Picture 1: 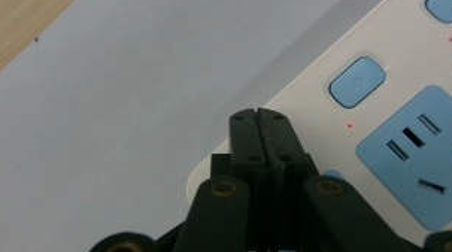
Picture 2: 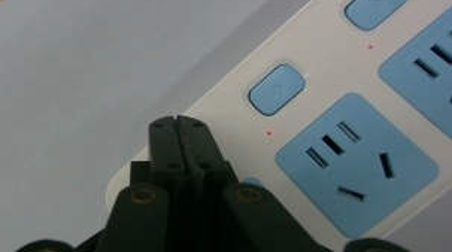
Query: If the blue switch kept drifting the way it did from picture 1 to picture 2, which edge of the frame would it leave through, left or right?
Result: left
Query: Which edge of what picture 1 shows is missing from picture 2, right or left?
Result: left
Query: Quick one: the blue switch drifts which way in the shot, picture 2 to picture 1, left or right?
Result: right
